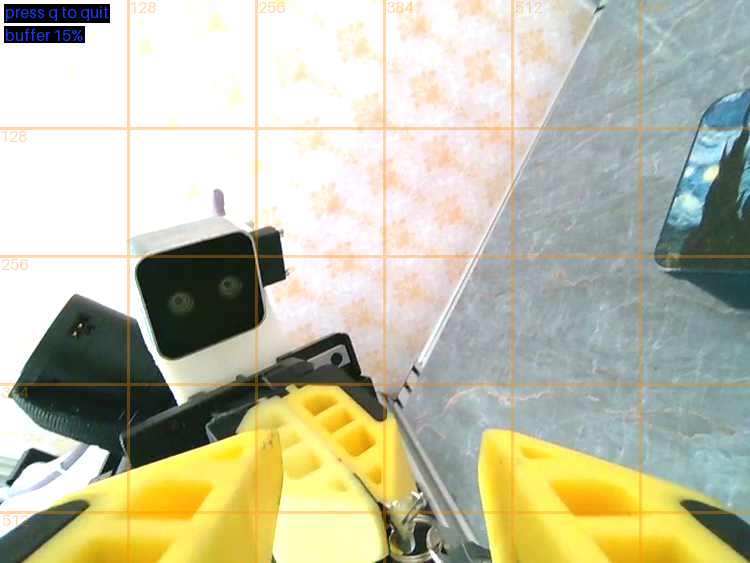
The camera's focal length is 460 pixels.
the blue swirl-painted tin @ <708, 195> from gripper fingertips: 12 inches
